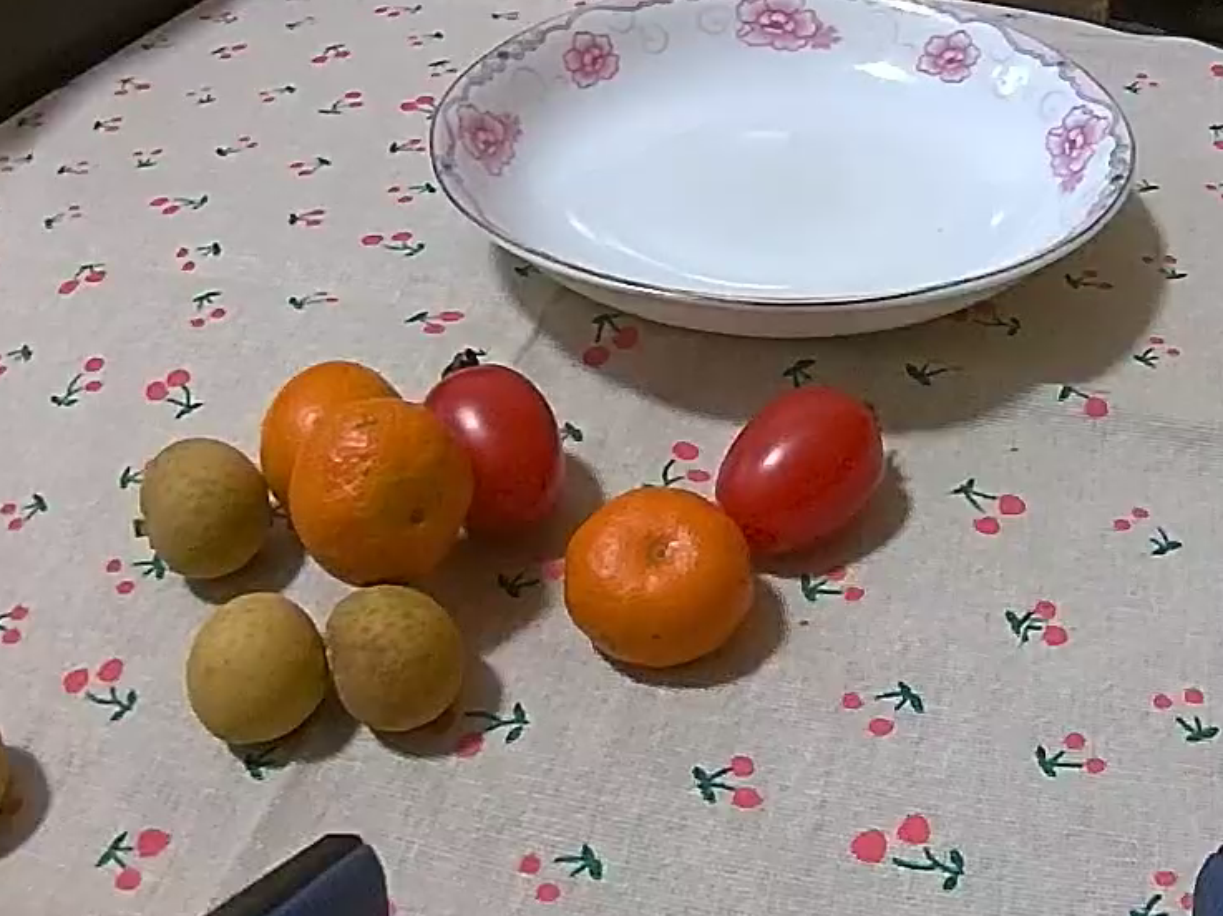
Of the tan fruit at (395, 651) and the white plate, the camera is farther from the white plate.
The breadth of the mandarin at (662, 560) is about 33 mm.
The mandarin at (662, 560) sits 221 mm from the camera.
